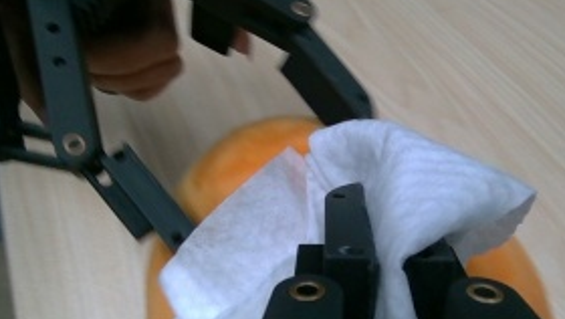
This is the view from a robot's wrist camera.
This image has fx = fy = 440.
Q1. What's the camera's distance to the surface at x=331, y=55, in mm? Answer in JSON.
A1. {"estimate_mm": 148}

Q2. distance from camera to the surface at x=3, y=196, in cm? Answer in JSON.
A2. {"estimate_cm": 24.6}

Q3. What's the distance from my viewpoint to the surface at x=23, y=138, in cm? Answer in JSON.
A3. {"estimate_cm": 12.6}

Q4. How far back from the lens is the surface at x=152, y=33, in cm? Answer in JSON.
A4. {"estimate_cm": 17.4}

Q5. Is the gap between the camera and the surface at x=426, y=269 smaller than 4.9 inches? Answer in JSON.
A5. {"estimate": true}

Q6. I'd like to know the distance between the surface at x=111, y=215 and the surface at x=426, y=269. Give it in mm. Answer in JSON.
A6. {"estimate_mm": 198}

